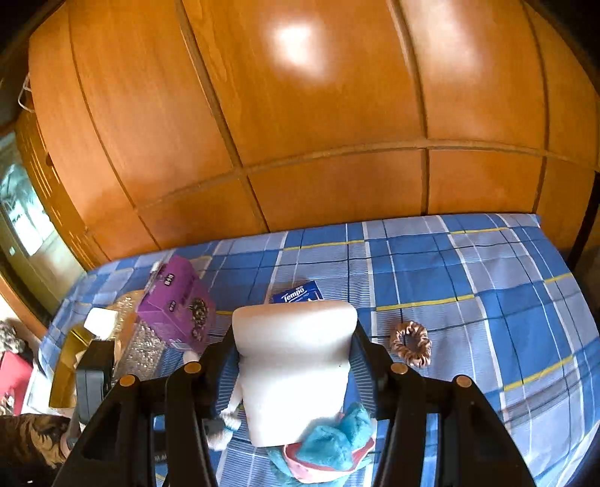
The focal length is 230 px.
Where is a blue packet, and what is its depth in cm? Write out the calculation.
Pixel: (309, 291)
Edge pixels: (272, 296), (319, 289)
Size in the image = sqrt((319 - 272)**2 + (296 - 289)**2) = 48 px
Real size ~ 7.5 cm
Depth = focal length * real size / size in the image = 230 * 7.5 / 48 = 35.9 cm
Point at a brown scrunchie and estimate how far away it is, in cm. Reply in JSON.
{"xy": [419, 357], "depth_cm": 23.2}
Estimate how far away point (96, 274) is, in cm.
74.0
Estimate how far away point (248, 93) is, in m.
0.352
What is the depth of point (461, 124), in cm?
30.7
